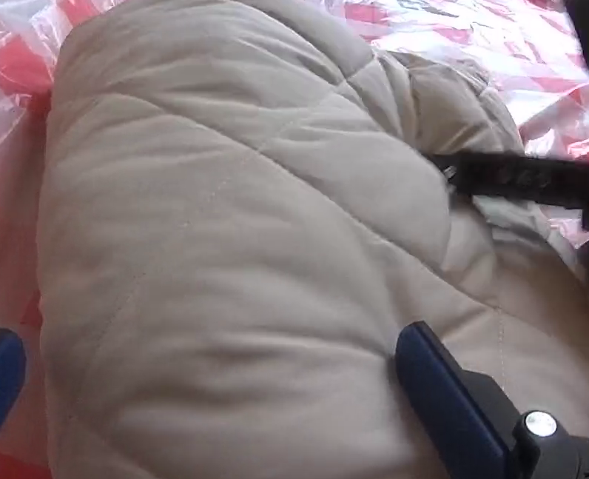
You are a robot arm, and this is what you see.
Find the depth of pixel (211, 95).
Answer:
About 13.6 centimetres from the camera.
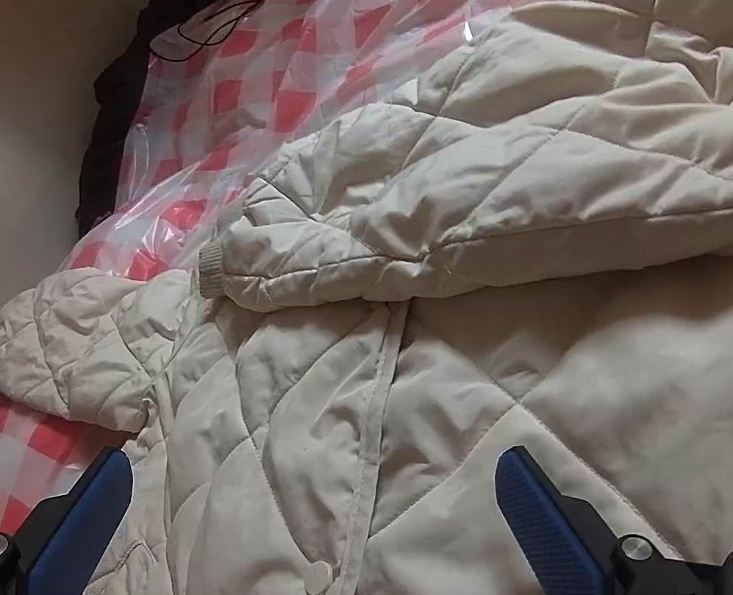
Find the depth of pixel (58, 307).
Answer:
About 43.2 centimetres from the camera.
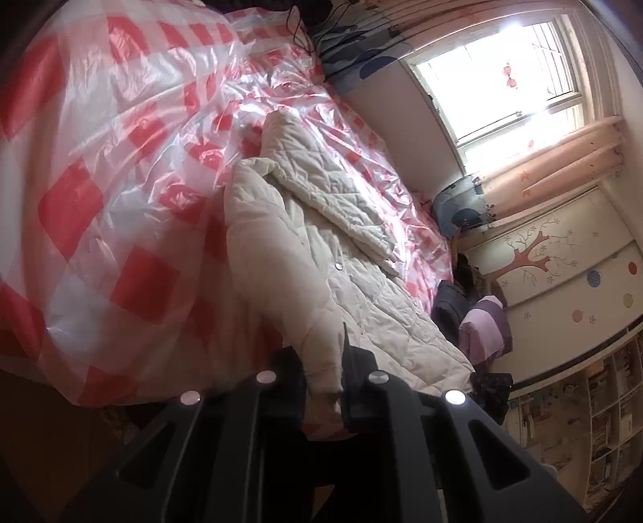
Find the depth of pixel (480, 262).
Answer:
About 178.9 centimetres from the camera.
